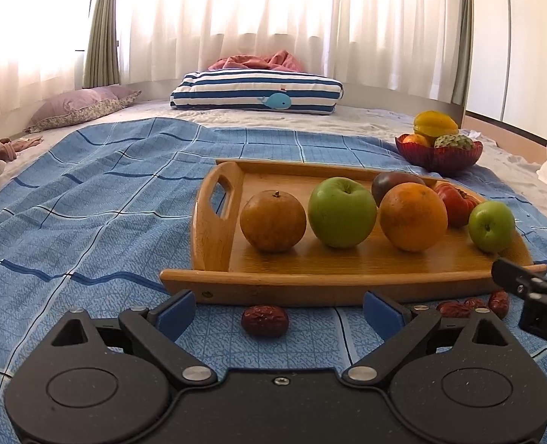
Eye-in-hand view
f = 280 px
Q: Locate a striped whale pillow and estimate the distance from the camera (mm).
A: (x=256, y=93), 1059 millimetres
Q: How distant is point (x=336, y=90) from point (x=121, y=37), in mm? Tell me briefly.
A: The estimated distance from point (x=336, y=90) to point (x=121, y=37) is 1407 millimetres.
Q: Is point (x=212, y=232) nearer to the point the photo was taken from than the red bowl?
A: Yes
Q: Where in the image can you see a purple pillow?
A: (x=82, y=105)
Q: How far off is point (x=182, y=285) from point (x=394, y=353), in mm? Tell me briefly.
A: A straight line from point (x=394, y=353) to point (x=182, y=285) would be 146 millimetres long.
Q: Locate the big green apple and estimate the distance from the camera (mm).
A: (x=342, y=217), 221 millimetres
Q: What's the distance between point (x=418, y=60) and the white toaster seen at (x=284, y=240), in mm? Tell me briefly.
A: No white toaster in view, so I can't say.
